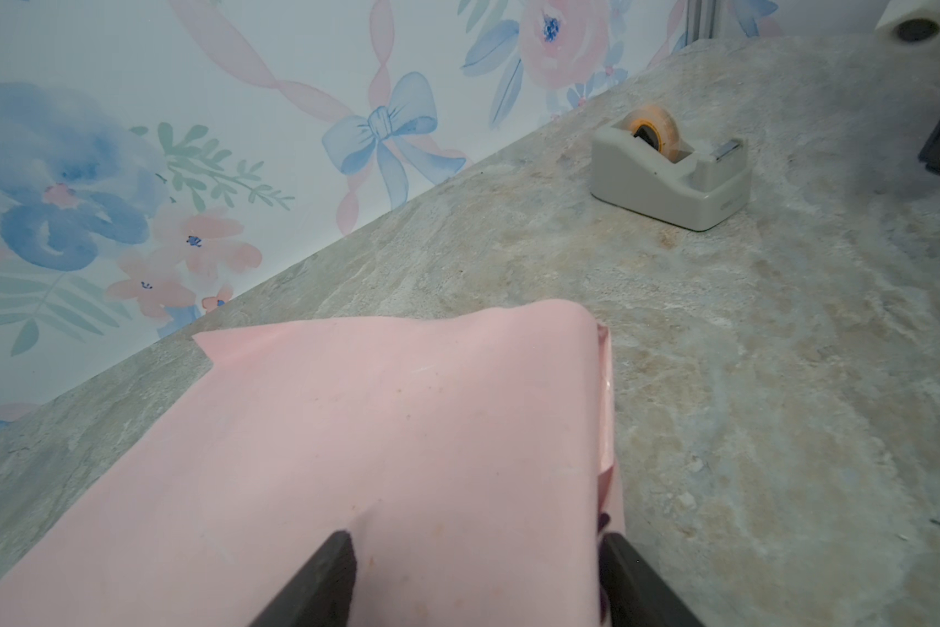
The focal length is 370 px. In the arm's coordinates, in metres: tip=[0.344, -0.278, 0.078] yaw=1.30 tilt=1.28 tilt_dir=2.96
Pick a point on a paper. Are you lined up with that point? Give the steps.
Paper: pixel (361, 447)
Spot straight below the gripper: (477, 553)
Gap right in the picture: about -0.038 m
Gap up in the picture: about 0.033 m
Picture right, in the arm's axes = (cos(yaw), sin(yaw)) = (cos(1.30), sin(1.30)) = (0.267, 0.964)
Picture up, in the arm's axes = (-sin(yaw), cos(yaw)) = (-0.964, 0.267)
Move = gap right * picture right + gap up * picture up = -0.038 * (0.267, 0.964) + 0.033 * (-0.964, 0.267) = (-0.042, -0.028) m
New position = tip + move = (0.344, -0.278) + (-0.042, -0.028) = (0.302, -0.306) m
Distance to move = sqrt((-0.042)^2 + (-0.028)^2) = 0.050 m
Lined up (within 0.02 m)? 0.050 >= 0.02, so no
